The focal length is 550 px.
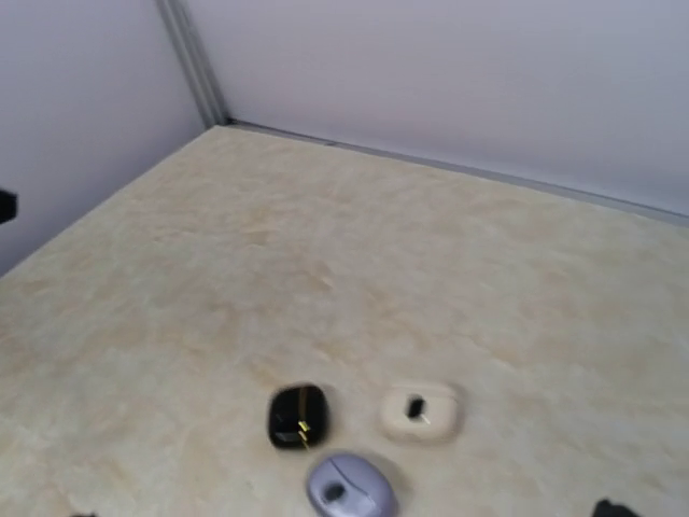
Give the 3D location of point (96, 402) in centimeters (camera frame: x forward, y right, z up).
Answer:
(48.0, -22.7, -13.4)

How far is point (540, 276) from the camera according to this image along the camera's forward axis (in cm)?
46.7

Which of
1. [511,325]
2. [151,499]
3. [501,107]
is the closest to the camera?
[151,499]

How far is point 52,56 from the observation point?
0.73 meters

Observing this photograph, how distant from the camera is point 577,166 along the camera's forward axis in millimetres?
554

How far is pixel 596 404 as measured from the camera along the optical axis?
1.178ft

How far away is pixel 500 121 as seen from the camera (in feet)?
1.93

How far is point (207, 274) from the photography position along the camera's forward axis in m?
0.59

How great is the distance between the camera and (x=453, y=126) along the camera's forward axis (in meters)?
0.64

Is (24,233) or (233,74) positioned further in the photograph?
(233,74)

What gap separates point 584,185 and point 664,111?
0.13 metres

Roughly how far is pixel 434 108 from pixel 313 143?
19.9 centimetres

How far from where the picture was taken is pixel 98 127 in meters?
0.82

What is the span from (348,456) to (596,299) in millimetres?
242

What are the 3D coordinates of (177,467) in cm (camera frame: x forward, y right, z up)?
(40.4, -12.6, -16.3)

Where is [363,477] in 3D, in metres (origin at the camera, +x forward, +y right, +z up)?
(0.336, 0.015, -0.139)

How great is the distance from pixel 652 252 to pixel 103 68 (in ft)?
2.59

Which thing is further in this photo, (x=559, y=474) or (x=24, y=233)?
(x=24, y=233)

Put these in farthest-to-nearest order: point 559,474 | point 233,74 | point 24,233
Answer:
1. point 233,74
2. point 24,233
3. point 559,474

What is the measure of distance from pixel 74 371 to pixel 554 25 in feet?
1.90

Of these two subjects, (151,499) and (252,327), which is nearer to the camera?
(151,499)

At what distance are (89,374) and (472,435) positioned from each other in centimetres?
37.0

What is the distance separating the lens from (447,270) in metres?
0.50
